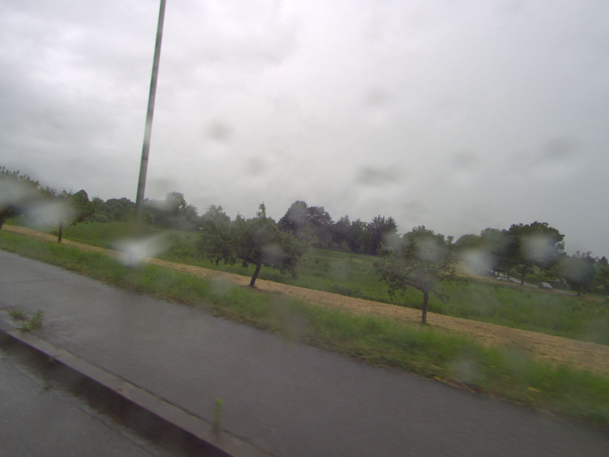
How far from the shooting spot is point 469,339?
1499 cm

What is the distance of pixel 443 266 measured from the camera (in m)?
17.1

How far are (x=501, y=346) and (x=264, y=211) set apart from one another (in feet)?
41.3

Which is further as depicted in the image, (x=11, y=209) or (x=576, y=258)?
(x=576, y=258)

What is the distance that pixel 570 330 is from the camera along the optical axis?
83.3ft

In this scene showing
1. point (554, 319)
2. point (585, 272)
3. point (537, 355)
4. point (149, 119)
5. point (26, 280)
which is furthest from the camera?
point (585, 272)

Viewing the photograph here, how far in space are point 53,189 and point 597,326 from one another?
43.8 m

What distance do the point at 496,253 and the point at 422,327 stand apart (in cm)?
6771

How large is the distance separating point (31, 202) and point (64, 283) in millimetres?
39461

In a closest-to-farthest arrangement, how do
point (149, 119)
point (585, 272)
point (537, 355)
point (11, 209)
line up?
point (149, 119) → point (537, 355) → point (11, 209) → point (585, 272)

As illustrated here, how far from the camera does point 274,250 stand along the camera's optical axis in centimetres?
2049

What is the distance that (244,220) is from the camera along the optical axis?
23.1m

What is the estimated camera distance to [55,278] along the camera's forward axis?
680cm

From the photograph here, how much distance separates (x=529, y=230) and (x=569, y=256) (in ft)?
27.6

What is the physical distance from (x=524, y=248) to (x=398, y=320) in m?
64.0

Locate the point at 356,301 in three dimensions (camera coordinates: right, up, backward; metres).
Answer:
(3.69, -4.98, -26.46)

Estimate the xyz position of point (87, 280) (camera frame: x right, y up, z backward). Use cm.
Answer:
(-405, -94, -701)

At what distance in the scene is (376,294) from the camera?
30.7 meters

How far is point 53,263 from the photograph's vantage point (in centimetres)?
820

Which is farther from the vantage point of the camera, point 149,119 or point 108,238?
point 108,238

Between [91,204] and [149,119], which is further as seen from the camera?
[91,204]

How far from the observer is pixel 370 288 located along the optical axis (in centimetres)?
3361

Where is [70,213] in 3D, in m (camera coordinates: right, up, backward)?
(-21.30, 1.29, -34.43)
